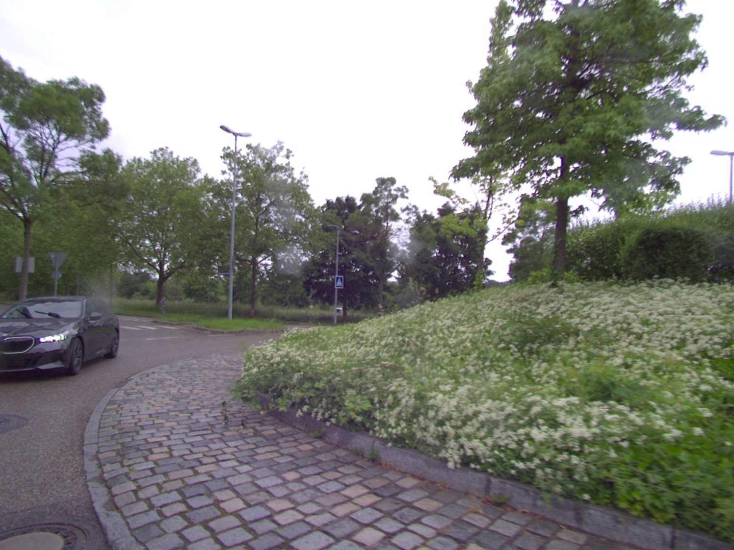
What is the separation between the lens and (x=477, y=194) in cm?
1343

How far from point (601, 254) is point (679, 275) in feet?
12.4

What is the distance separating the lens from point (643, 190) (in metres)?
6.81

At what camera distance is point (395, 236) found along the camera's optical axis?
1096 inches

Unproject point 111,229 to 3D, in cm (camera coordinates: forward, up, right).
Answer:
(4646, 432, -2516)

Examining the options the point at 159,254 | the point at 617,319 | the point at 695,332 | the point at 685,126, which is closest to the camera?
the point at 695,332

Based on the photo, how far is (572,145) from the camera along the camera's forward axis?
6550 millimetres

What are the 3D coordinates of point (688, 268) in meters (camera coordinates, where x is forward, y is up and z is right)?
(8.05, 0.10, 5.01)

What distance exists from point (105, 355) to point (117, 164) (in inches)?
303

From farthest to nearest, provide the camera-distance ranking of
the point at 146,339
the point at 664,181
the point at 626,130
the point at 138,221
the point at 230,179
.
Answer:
1. the point at 138,221
2. the point at 230,179
3. the point at 146,339
4. the point at 664,181
5. the point at 626,130

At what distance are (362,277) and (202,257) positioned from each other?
1170 centimetres

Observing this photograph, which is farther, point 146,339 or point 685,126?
point 146,339

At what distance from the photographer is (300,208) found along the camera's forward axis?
122 ft

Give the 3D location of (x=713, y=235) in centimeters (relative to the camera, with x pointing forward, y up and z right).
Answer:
(805, 61, 539)

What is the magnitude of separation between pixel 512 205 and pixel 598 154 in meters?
6.16

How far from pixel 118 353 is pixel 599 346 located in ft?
37.8

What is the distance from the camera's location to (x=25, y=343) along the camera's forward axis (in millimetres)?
8519

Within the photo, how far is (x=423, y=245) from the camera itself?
29.0 meters

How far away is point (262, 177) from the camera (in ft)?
104

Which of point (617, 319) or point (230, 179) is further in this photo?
point (230, 179)

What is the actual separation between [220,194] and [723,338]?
30458mm

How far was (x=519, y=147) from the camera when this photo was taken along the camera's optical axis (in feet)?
24.1

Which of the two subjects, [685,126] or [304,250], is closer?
[685,126]
